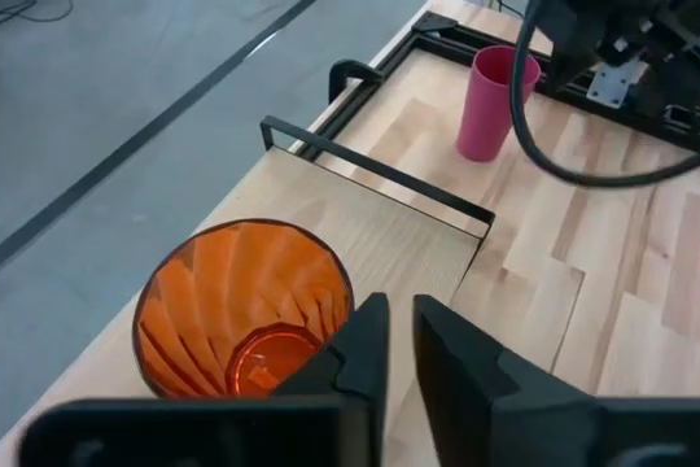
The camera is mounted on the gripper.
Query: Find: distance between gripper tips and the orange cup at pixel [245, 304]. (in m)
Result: The fingertips are 0.152 m from the orange cup at pixel [245, 304].
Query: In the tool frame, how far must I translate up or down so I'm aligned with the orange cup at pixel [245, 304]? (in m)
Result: The up/down move of the end effector in its own frame that lines it up with the orange cup at pixel [245, 304] is 0.062 m down.
